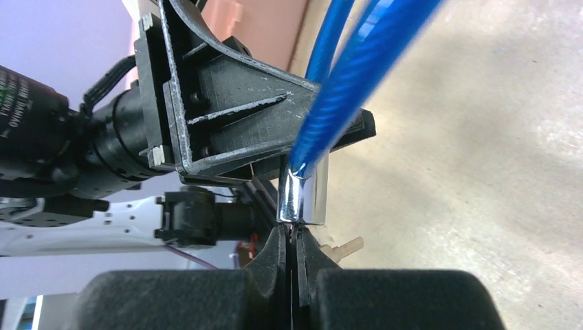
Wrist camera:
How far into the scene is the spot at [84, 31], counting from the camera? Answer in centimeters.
53.1
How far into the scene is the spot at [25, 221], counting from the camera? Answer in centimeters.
22.2
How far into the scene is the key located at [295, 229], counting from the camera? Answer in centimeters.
12.3
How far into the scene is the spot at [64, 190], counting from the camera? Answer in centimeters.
20.4
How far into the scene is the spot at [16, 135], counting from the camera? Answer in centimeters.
15.0
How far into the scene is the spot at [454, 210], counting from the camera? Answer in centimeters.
22.0
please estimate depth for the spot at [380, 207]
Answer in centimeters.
28.2
